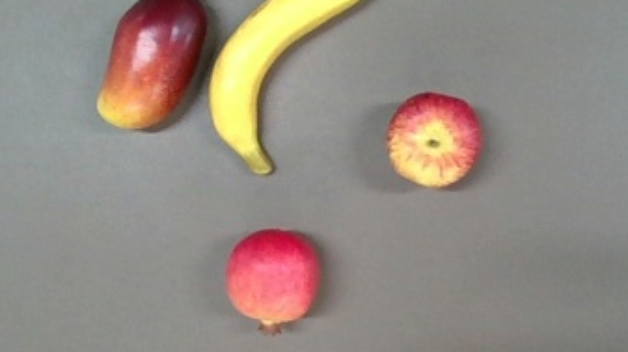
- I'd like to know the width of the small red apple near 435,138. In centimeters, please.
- 7 cm
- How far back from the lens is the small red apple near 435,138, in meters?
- I'd say 0.55 m.
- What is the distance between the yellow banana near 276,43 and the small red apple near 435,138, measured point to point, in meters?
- 0.15 m or so.
